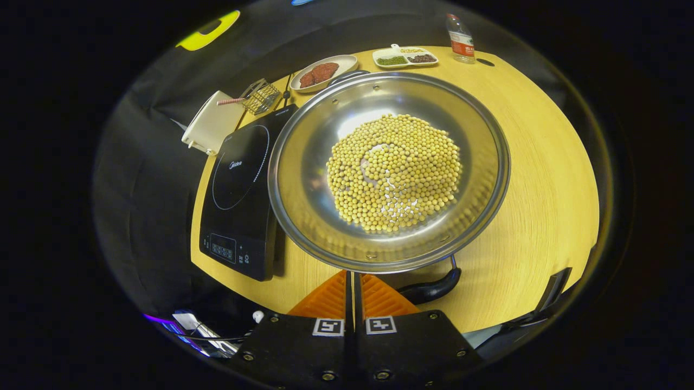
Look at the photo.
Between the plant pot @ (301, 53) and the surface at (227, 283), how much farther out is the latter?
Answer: I don't see a plant pot.
Is a dark handle in the frame?
Answer: Yes
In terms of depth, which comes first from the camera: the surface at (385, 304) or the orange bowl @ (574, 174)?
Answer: I don't see an orange bowl.
How far does the black induction cooktop lie from the point of view of this shot?
Answer: 25.1 cm
